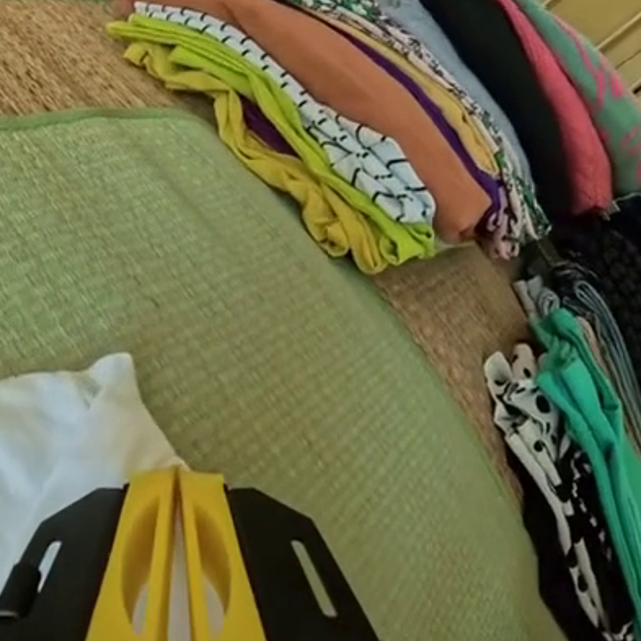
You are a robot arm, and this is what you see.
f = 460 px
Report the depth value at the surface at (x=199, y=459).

0.226 m

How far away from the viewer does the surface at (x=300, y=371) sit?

0.322 m

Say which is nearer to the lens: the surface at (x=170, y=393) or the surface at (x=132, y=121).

the surface at (x=170, y=393)

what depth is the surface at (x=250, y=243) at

0.369 m

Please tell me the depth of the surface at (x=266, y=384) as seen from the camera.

0.291 m

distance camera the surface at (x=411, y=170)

0.418 m

